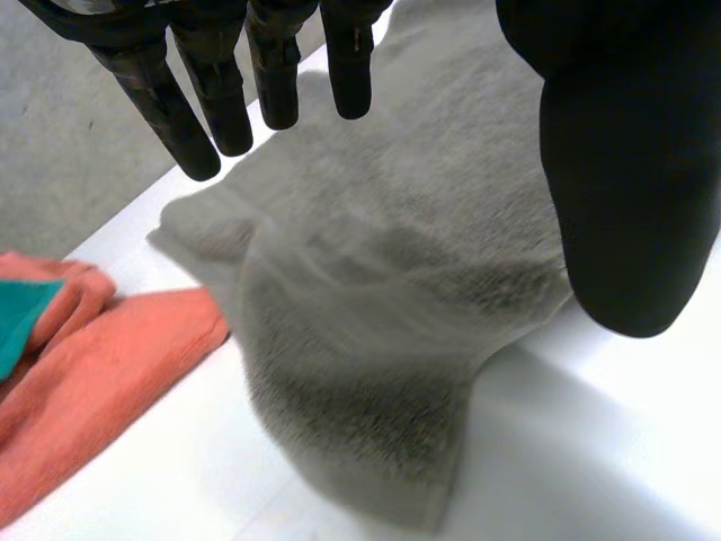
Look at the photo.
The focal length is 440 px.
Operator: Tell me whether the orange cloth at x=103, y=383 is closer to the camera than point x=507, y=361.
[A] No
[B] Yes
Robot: A
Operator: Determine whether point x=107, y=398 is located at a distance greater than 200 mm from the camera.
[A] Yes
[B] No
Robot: A
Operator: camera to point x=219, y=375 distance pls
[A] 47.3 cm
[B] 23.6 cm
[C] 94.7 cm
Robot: B
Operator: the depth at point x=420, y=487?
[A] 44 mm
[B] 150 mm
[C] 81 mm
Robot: B
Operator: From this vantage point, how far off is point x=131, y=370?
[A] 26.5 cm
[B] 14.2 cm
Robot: A
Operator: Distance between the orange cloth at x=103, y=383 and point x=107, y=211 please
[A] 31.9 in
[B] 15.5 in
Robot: B
